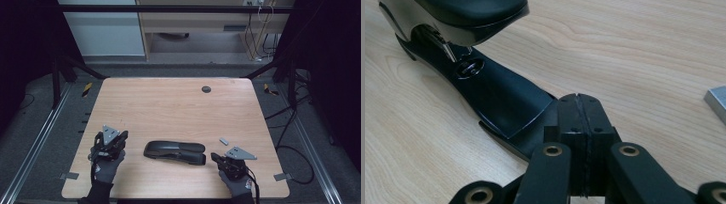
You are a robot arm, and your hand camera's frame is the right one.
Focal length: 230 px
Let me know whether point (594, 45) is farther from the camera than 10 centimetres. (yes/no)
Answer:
Yes.
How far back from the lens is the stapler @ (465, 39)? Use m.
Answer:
0.103 metres.
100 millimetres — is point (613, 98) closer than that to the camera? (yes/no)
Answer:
No.
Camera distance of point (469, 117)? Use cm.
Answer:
18.9 centimetres.
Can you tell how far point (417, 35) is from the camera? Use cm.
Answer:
21.5 centimetres.
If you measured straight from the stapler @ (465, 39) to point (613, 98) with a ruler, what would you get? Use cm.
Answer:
11.7 centimetres.
